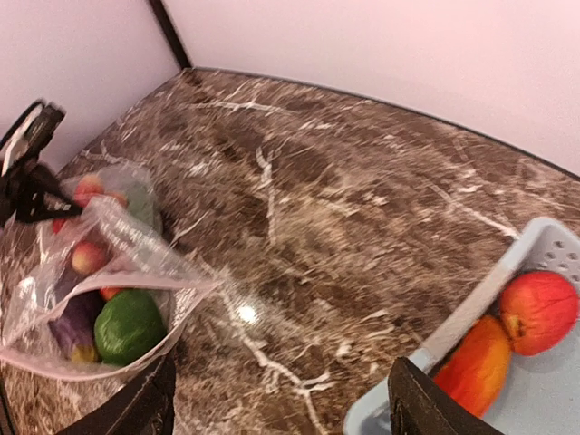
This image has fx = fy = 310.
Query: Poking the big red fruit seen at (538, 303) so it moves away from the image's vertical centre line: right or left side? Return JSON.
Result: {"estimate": "left"}
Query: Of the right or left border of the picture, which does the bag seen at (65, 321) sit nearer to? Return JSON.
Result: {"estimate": "left"}
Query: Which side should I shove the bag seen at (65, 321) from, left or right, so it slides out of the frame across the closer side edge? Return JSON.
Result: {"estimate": "right"}
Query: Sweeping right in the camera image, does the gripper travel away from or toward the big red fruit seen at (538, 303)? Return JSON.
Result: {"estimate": "toward"}
